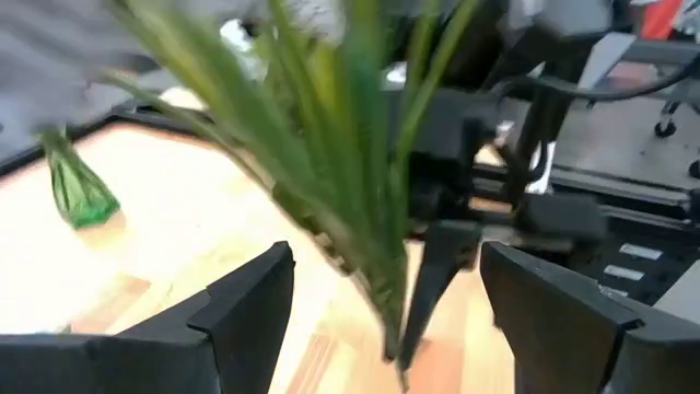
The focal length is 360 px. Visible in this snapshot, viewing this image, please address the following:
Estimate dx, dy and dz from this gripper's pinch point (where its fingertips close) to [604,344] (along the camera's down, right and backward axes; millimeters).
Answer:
(5, 33, 50)

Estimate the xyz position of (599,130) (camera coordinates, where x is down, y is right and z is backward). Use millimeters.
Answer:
(-521, 1842, -2616)

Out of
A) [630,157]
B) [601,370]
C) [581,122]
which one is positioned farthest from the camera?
[581,122]

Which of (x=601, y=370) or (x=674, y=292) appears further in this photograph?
(x=674, y=292)

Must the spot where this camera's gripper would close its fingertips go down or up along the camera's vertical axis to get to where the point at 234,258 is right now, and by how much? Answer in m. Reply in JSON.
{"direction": "down", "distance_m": 0.050}

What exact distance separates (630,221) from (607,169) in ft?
6.980

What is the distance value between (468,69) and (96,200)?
0.470 meters

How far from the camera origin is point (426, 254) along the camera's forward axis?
0.198 metres

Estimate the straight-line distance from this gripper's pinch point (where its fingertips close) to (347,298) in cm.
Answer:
28.3

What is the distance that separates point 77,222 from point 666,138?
3393 mm

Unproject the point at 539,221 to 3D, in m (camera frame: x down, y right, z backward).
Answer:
(0.011, 0.094, -0.177)

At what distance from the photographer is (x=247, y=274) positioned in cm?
8.2

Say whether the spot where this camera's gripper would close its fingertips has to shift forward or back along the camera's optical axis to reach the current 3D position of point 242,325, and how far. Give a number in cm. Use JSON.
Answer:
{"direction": "back", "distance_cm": 3.8}

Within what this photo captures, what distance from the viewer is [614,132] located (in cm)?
258.9

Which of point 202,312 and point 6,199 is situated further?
point 6,199

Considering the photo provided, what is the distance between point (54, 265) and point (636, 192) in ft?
2.533

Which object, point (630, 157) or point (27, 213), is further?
point (630, 157)

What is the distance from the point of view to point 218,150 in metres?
0.617

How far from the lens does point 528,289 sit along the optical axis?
0.080 meters

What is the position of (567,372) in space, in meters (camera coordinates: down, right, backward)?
(0.034, 0.042, -0.069)

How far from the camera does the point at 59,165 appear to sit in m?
0.417

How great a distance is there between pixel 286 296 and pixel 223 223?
396 mm

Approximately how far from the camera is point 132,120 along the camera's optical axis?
67.8 cm

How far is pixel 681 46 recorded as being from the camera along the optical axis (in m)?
1.536

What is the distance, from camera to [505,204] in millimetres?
519

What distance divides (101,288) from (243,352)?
0.398m

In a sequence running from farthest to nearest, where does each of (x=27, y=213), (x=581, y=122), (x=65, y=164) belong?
(x=581, y=122) → (x=27, y=213) → (x=65, y=164)
